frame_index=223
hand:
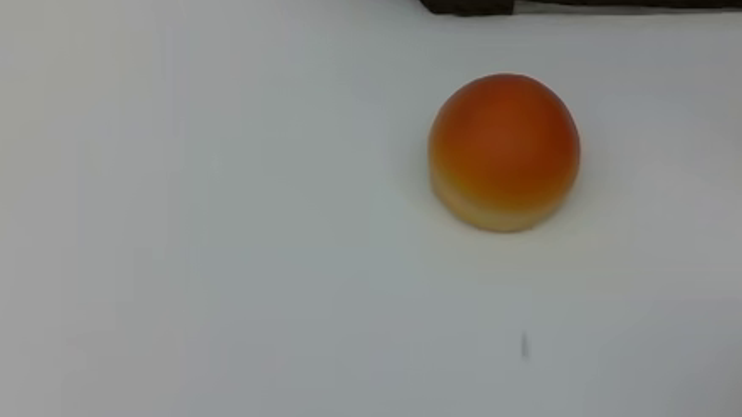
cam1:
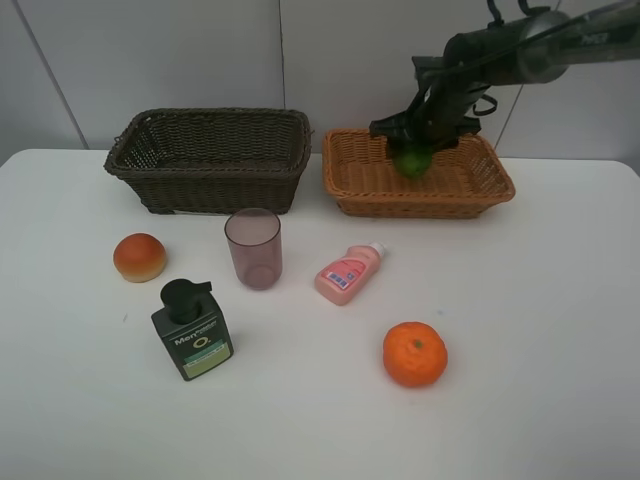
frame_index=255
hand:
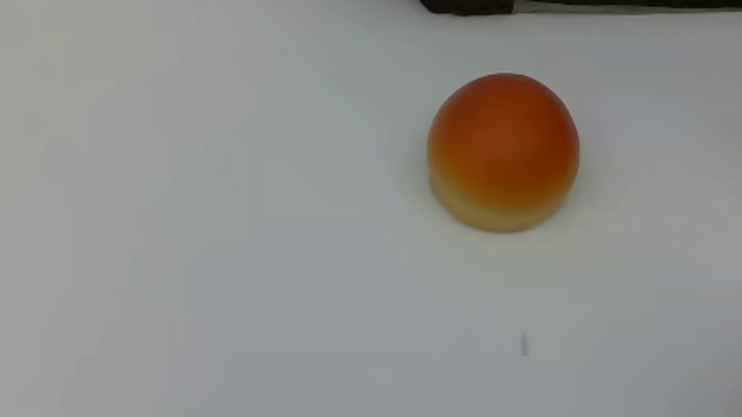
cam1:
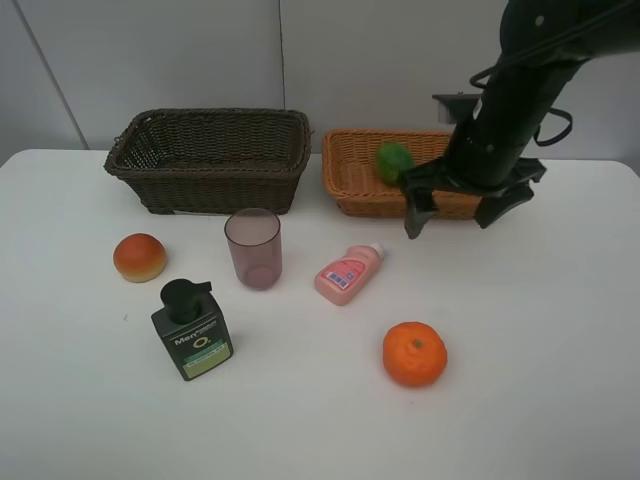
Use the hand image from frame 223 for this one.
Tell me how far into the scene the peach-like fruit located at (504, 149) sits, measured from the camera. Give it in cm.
around 42.4 cm
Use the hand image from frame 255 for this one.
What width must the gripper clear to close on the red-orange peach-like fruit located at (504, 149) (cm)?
around 6.4 cm
